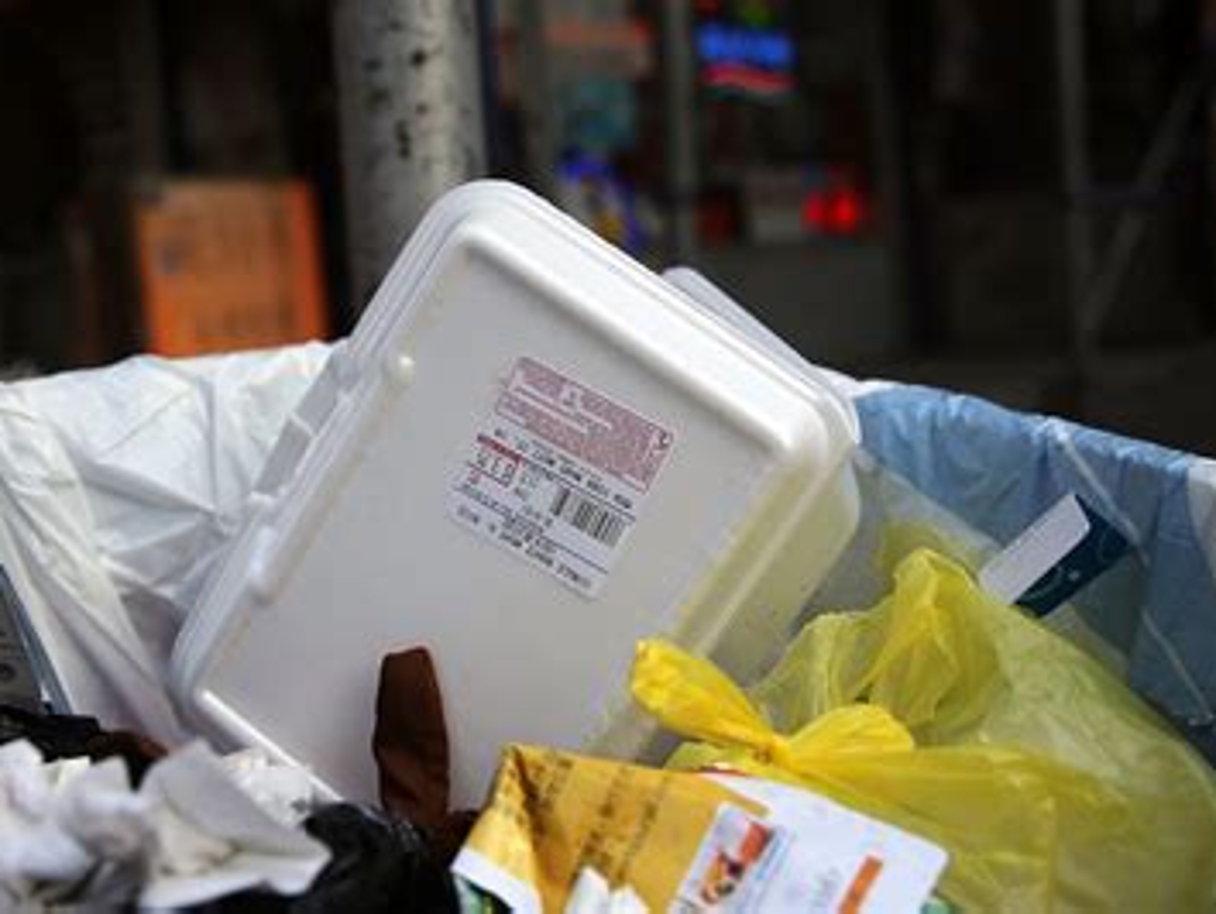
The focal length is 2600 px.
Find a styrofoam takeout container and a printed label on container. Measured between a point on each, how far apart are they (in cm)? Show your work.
Styrofoam takeout container: pixel (516, 499), depth ≈ 96.1 cm
Printed label on container: pixel (558, 475), depth ≈ 95.5 cm
Gap in the image plane ≈ 1.8 cm
Depth gap = 96.1 - 95.5 = 0.6 cm
Total distance = √(gap in the image plane² + depth gap²) = √(1.8² + 0.6²) = 1.9 cm
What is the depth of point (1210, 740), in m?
0.957
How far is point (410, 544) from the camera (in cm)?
97.6
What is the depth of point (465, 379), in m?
0.965
